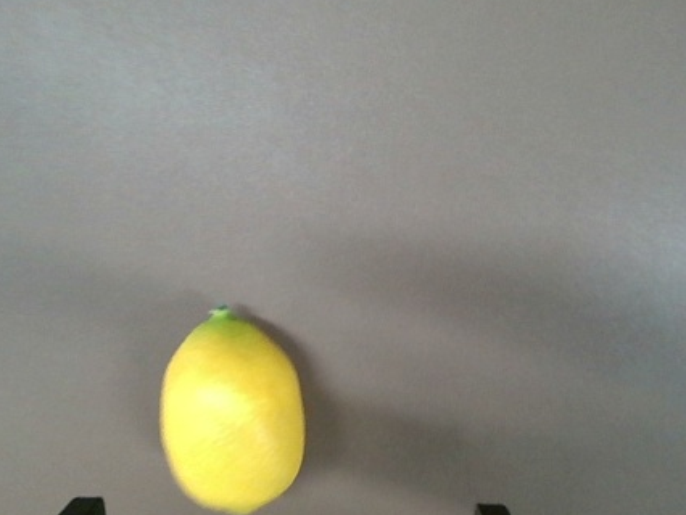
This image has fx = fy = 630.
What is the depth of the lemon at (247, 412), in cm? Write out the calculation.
True span ~ 5.9 cm
Opposite edges: (160, 412), (303, 412)
Apparent span = 303 - 160 = 143 px
Depth = focal length * true span / apparent span = 630 * 5.9 / 143 = 26.0 cm
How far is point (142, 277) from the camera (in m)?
0.30
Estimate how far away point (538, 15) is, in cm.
27.7
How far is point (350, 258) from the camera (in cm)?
30.0
